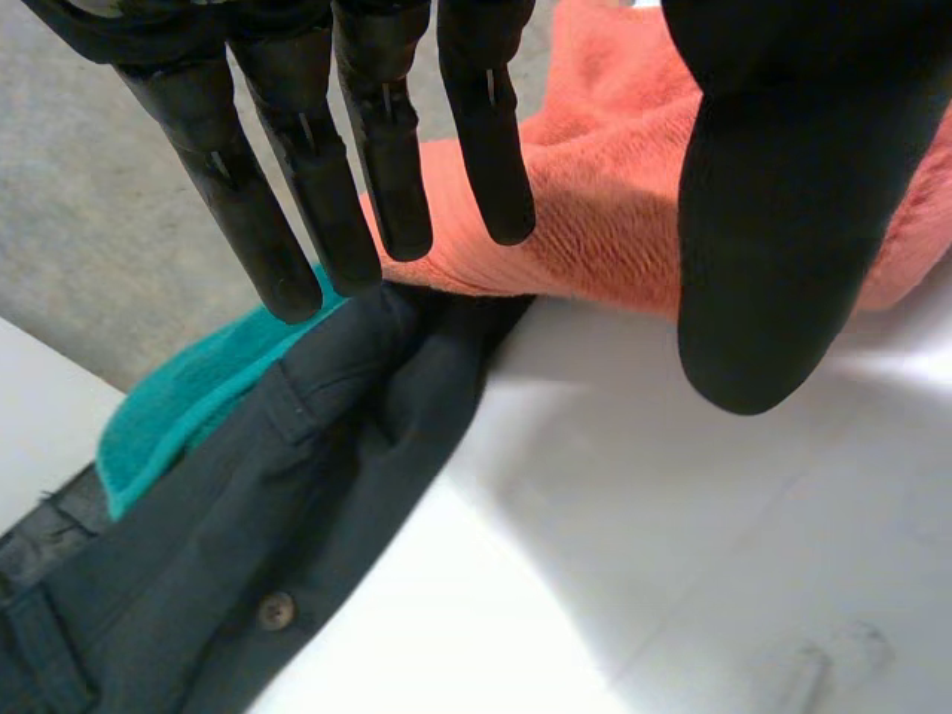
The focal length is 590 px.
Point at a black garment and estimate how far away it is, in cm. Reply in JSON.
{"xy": [150, 624], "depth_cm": 22.0}
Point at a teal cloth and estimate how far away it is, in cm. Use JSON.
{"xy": [186, 397], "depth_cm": 28.5}
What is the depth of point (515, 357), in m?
0.257
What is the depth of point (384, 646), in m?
0.199
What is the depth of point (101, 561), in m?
0.241
